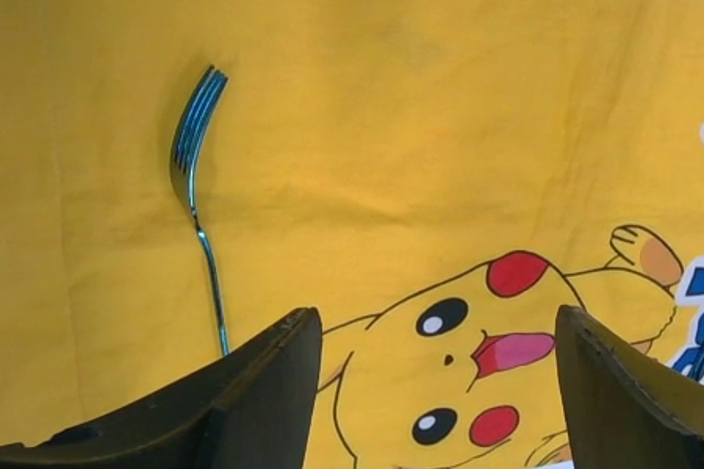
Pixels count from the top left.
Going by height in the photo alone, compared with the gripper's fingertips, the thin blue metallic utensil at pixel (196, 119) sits higher.
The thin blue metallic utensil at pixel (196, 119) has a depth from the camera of 8.7 inches.
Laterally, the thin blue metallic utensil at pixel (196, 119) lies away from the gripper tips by 3.4 inches left.
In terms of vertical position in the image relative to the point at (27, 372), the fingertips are further up.
